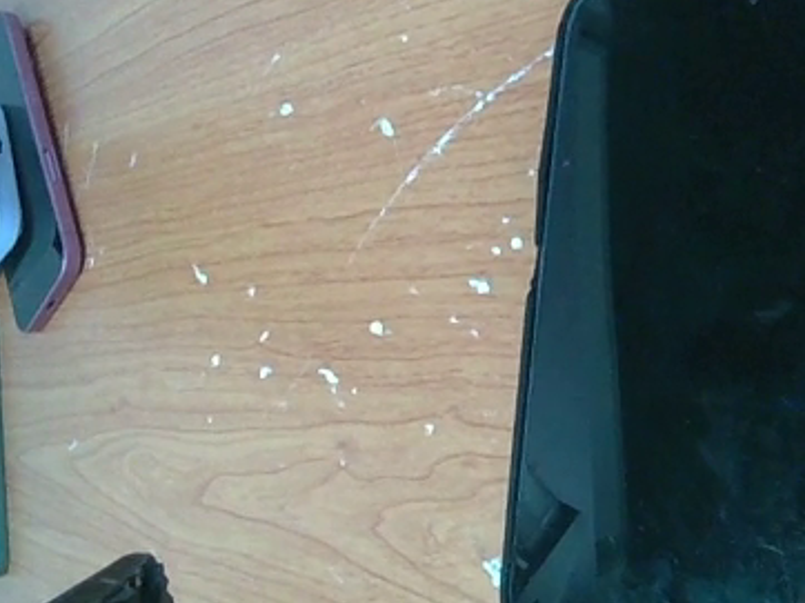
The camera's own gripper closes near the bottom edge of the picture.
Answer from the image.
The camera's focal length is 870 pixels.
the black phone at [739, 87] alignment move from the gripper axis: 4.5 centimetres right, 3.4 centimetres up.
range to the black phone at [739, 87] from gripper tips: 10.5 centimetres.
